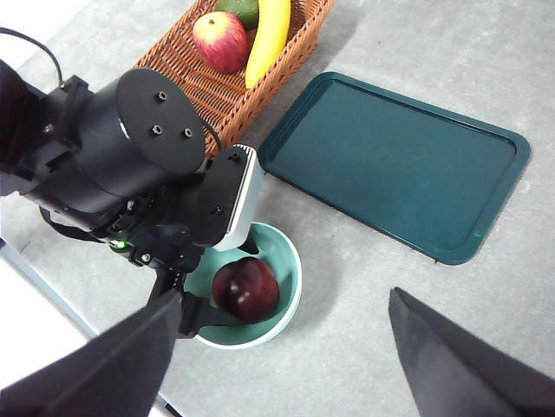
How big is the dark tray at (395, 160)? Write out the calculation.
Real size ≈ 26.9 cm
Edge pixels: (293, 104), (500, 209)
Size in pixels = √((500 - 293)² + (209 - 104)²) = 232 px
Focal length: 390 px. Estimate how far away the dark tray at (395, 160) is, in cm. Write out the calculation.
Distance from the camera = focal length × real size / size in pixels = 390 × 26.9 / 232 = 45.2 cm
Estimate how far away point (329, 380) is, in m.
0.354
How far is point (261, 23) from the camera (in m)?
0.506
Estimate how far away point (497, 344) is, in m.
0.335
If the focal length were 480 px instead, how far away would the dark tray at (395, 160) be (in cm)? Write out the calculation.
Distance from the camera = focal length × real size / size in pixels = 480 × 26.9 / 232 = 55.7 cm
